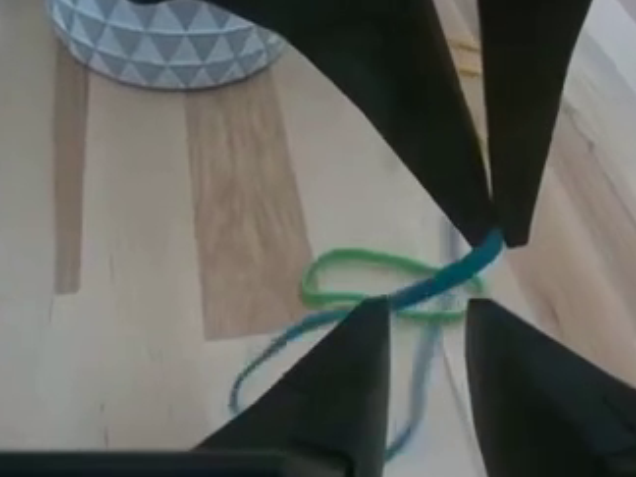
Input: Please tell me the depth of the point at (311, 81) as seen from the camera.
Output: 339 millimetres.
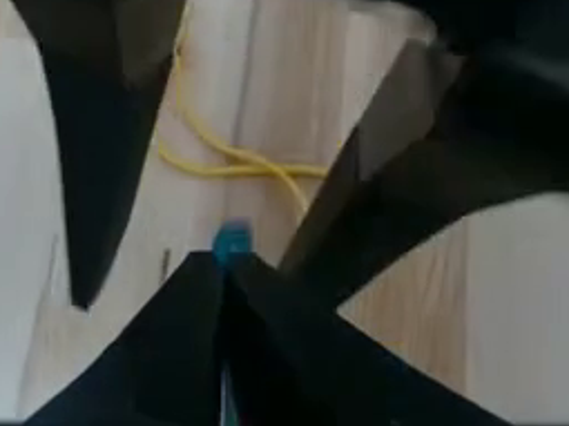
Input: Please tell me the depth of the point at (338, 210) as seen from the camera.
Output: 129 millimetres.
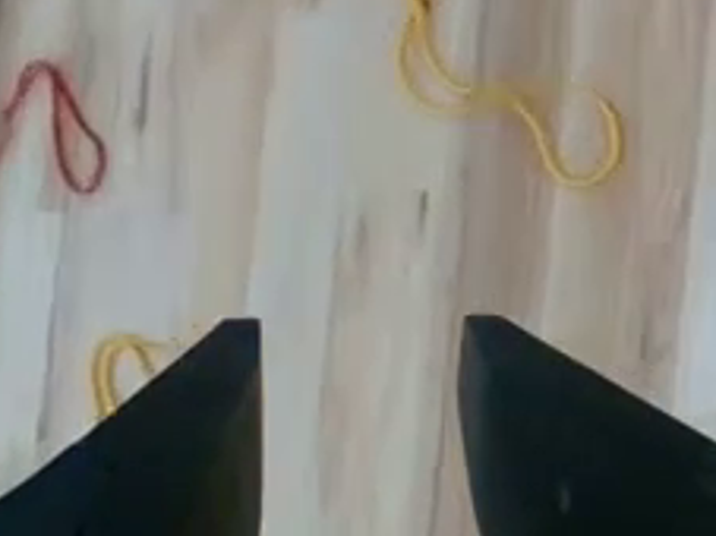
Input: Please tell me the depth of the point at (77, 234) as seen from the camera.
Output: 489 millimetres.
